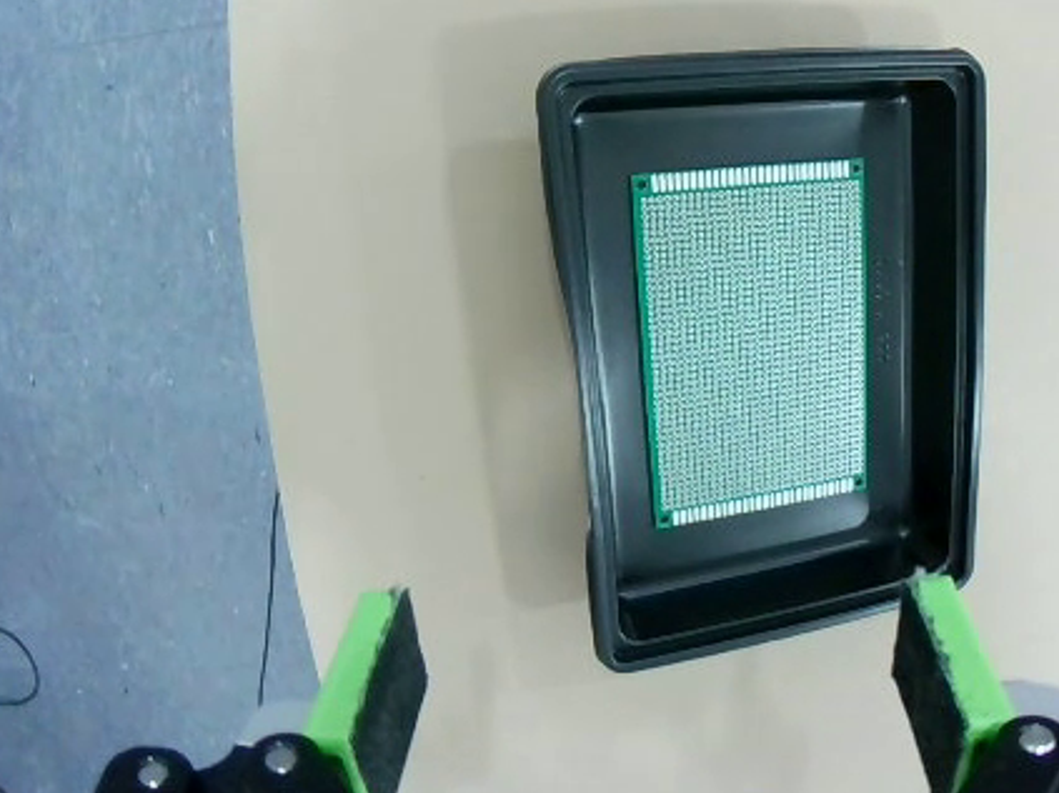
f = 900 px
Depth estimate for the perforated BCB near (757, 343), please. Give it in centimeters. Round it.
30
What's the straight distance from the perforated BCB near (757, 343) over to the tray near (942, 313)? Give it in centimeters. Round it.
6
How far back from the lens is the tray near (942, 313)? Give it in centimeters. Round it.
29
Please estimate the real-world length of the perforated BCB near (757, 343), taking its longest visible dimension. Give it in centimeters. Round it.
12
